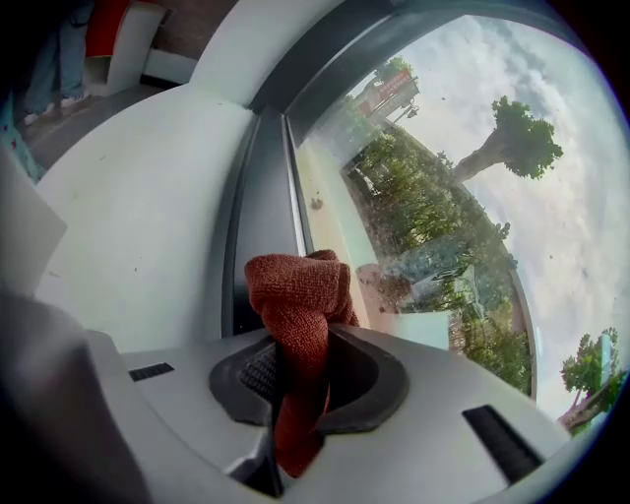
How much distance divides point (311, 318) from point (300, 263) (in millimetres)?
34

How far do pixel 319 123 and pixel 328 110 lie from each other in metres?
0.063

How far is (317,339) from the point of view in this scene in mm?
77

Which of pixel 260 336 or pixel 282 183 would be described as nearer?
pixel 260 336

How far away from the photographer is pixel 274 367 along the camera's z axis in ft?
0.241

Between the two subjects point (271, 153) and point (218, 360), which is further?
point (271, 153)

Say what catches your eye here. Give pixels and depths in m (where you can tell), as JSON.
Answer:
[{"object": "clear window glass", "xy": [433, 186]}, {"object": "rust-red knitted cloth", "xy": [294, 296], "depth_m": 0.083}]

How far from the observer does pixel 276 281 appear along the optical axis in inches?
3.37

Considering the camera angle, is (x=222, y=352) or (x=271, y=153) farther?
(x=271, y=153)

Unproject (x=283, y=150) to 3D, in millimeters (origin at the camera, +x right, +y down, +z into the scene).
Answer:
(-60, -202, 269)

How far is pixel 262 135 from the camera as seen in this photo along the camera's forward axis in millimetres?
255

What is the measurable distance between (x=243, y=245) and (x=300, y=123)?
0.596 m

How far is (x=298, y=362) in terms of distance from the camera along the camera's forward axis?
0.072m

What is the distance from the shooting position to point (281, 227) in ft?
0.559

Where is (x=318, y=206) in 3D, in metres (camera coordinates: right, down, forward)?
(0.019, -0.134, 0.455)

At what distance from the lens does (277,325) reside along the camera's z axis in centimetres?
7.8

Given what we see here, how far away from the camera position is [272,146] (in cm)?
25.3
